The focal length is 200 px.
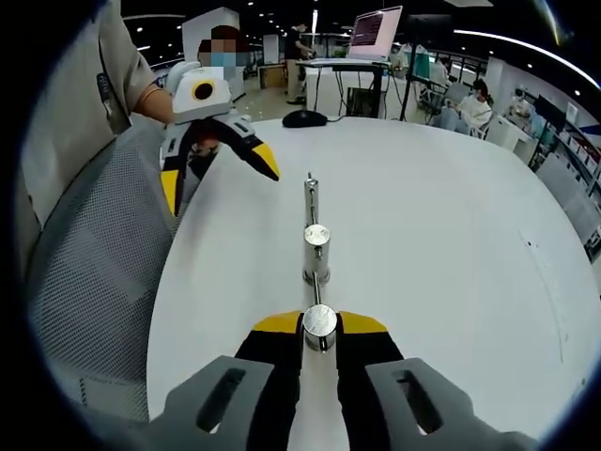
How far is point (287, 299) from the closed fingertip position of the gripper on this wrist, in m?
0.055

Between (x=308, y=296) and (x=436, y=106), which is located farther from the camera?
(x=436, y=106)

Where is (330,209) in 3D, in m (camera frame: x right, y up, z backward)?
(0.021, 0.020, -0.249)

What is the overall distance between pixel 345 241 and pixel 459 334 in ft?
0.544

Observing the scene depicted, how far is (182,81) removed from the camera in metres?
0.139

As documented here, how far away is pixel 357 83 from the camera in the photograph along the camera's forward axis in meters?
1.546

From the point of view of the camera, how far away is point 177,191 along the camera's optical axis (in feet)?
0.502

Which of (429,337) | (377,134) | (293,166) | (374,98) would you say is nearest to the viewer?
(429,337)

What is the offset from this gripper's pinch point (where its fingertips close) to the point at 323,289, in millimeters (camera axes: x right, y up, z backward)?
(5, 2, -53)

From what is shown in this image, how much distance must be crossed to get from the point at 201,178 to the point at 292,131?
0.231m

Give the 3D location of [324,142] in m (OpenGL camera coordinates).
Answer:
(0.022, 0.170, -0.378)

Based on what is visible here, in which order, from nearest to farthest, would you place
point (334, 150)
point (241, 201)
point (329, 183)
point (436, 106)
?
point (241, 201), point (329, 183), point (334, 150), point (436, 106)

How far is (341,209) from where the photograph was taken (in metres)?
0.249

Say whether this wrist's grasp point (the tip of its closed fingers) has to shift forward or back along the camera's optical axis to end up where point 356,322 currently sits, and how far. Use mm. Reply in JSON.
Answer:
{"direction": "back", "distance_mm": 32}

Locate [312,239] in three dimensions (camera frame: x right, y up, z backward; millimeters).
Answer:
(-1, -9, -138)

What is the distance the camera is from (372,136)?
0.405 m

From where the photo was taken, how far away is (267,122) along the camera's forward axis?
472 mm

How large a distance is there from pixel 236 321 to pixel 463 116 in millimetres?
2251

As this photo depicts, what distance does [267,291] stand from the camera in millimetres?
177

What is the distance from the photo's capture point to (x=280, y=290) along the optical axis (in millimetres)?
178

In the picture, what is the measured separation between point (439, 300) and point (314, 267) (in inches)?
5.34

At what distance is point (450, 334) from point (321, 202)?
0.722 ft

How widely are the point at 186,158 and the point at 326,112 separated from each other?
2.013m

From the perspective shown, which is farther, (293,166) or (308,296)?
(293,166)

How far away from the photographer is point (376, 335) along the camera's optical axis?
76 mm

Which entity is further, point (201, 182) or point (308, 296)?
point (201, 182)

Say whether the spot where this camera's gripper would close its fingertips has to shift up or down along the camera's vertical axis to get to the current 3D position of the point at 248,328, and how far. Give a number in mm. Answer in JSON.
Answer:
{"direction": "down", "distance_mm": 29}
